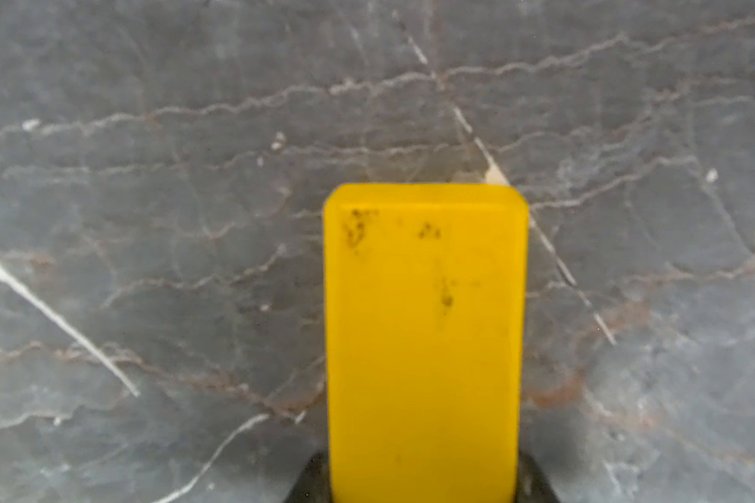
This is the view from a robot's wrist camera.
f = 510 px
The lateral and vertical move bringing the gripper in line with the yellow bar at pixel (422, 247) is 3 millimeters left and 49 millimeters up.
